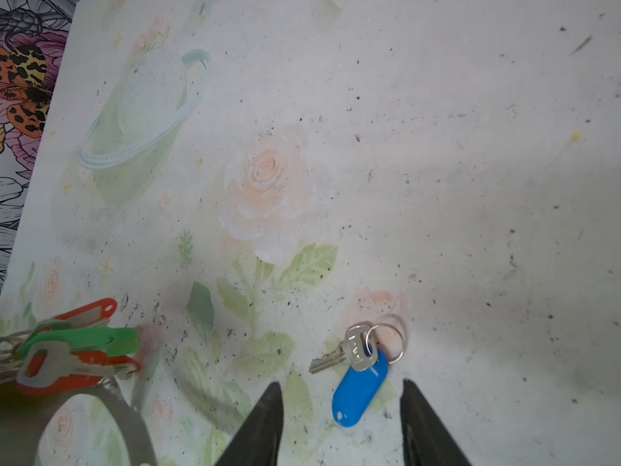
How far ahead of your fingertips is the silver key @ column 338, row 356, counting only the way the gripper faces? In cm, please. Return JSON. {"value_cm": 7.0}
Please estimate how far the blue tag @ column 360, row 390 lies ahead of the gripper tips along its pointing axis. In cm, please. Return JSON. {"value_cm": 4.9}
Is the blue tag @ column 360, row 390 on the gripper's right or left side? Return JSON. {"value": "right"}
